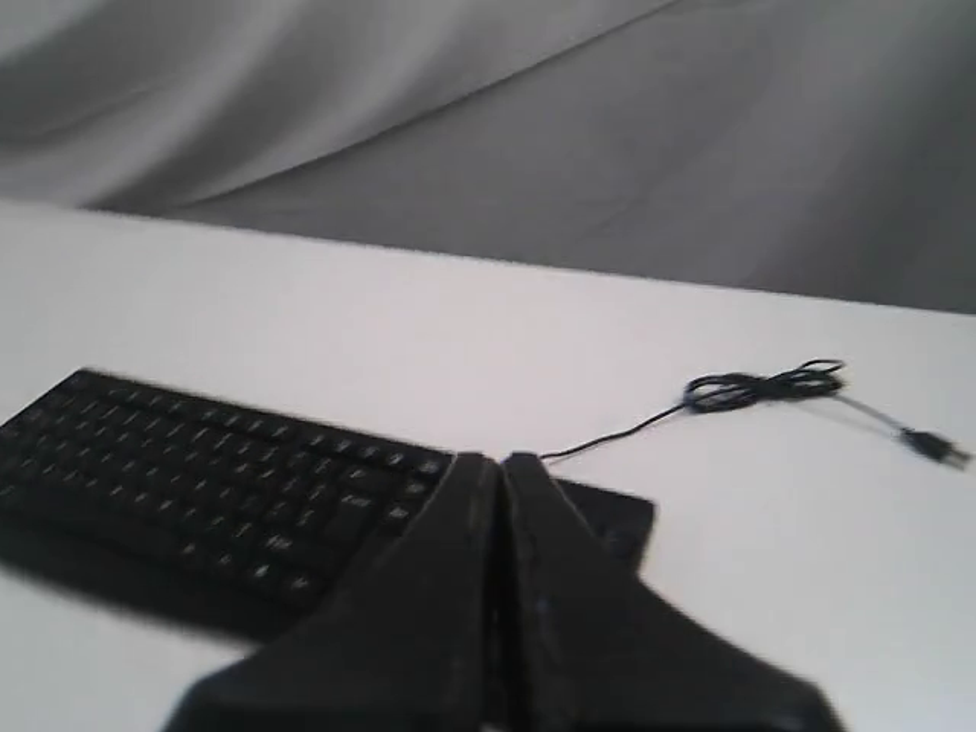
What is the remaining forward travel for the fingers to reach the keyboard at (171, 504) in cm? Roughly is fine. Answer in a sentence. Answer: In the pointing direction, the distance still to close between the jaws and the keyboard at (171, 504) is 28 centimetres.
Which way, and how far, should the hand shift sideways to be centered on the keyboard at (171, 504) in cm? Roughly is fine. Answer in a sentence. Answer: Relative to the jaws, the side-to-side position of the keyboard at (171, 504) is 18 centimetres to the left.
